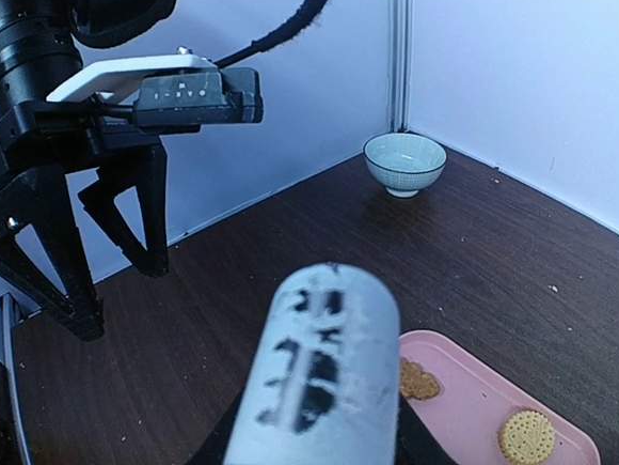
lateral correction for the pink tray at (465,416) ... right
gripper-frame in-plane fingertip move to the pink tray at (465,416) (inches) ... right by 4.7 and down by 6.4
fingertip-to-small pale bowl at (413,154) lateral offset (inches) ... right by 5.4
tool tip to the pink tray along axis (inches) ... 3.5
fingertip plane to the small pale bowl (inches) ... 16.6
